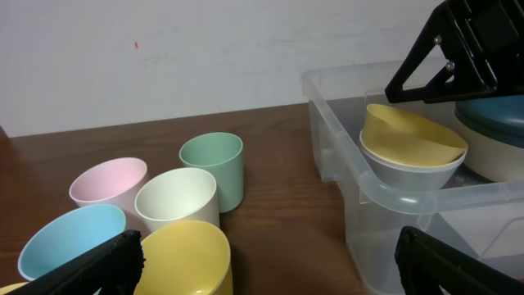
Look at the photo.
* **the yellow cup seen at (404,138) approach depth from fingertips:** 0.20 m.
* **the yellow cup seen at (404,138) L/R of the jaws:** Right.
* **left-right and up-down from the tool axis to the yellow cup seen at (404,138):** Right by 0.16 m, down by 0.05 m.
